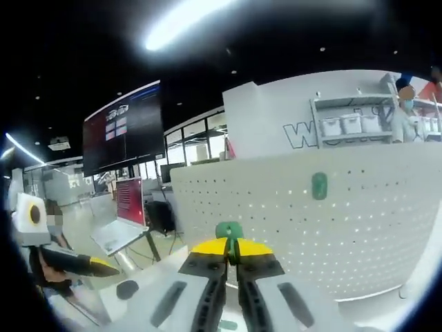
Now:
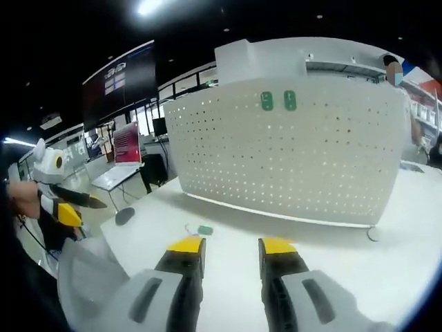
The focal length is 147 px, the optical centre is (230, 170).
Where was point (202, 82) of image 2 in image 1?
[210, 127]
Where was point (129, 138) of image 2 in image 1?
[131, 196]
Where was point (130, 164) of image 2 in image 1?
[133, 224]
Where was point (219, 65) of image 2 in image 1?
[227, 110]
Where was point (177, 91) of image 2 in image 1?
[185, 136]
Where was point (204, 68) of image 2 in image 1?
[212, 113]
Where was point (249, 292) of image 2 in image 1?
out of view
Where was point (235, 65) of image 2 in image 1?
[244, 110]
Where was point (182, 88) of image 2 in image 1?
[191, 132]
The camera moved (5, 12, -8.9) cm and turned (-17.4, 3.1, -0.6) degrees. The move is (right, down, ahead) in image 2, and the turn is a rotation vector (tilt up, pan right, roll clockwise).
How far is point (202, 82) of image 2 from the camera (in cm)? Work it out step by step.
Match in image 1: (210, 127)
Lens distortion: too large to triangulate
Estimated depth ≈ 363.8 cm
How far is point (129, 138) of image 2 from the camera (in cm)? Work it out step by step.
Match in image 1: (131, 196)
Lens distortion: too large to triangulate
Estimated depth ≈ 68.5 cm
